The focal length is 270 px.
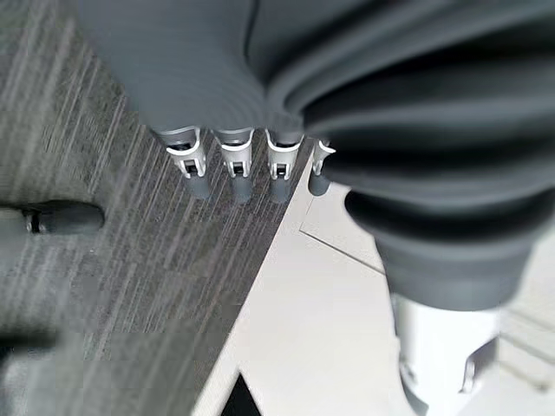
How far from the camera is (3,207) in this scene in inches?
20.22

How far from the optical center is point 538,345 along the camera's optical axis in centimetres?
32.8

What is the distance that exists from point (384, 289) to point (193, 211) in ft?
1.55

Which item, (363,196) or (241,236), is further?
(241,236)

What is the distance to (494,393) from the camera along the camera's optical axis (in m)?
0.35

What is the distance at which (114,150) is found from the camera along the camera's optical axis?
56.3 cm

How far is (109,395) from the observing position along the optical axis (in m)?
0.75

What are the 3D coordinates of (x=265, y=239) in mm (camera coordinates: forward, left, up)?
(801, 54, -50)

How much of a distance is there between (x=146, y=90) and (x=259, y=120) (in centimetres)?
3.1

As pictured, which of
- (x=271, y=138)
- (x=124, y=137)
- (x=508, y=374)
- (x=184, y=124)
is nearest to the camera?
(x=184, y=124)

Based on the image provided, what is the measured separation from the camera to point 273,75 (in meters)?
0.06

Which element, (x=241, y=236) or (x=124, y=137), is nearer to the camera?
(x=124, y=137)

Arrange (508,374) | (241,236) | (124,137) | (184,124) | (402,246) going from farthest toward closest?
(241,236)
(124,137)
(508,374)
(184,124)
(402,246)

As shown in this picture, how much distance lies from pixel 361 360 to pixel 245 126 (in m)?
0.54

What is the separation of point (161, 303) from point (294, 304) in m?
0.35

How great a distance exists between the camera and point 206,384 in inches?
35.22

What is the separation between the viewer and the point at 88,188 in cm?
56.7

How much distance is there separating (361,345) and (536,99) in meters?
0.56

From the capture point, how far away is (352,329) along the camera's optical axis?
0.55 meters

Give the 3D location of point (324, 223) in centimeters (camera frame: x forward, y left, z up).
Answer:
(70.0, -10.6, -0.1)

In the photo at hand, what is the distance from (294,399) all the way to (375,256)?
0.38 m

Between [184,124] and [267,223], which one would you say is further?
[267,223]

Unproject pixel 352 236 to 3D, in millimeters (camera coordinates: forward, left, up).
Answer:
(615, -156, -30)
